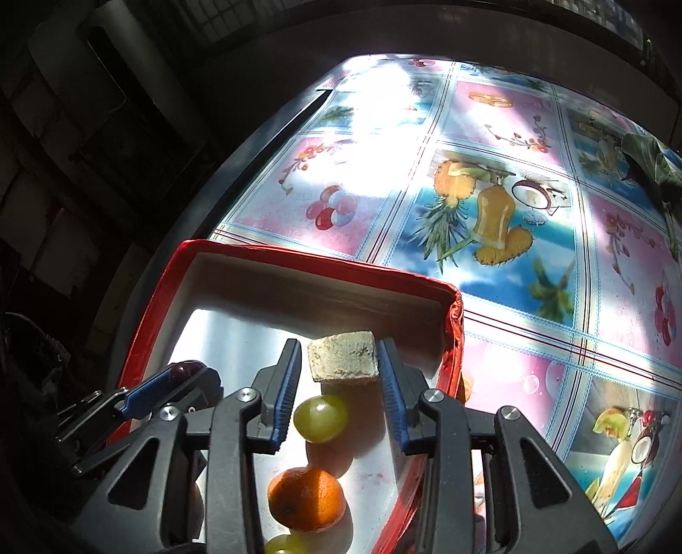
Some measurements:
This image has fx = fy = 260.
The fruit-print tablecloth seen at (489, 213) sits 15.3 centimetres from the camera.
distance from pixel (367, 372) to the fruit-print tablecloth seen at (489, 213) is roughly 13.3 centimetres
From the look of it, the green grape seen at (320, 418) is 10.7 centimetres from the camera.
Pixel (324, 292) appears at a camera distance of 15.0 centimetres.
The estimated depth of the tray seen at (298, 260) from the camera is 14.4 centimetres.
In the real scene, pixel (530, 453) and the tray seen at (298, 260) are separated by 13.7 centimetres, point to point.
The distance between the camera and pixel (124, 209) comes out to 105.4 centimetres.
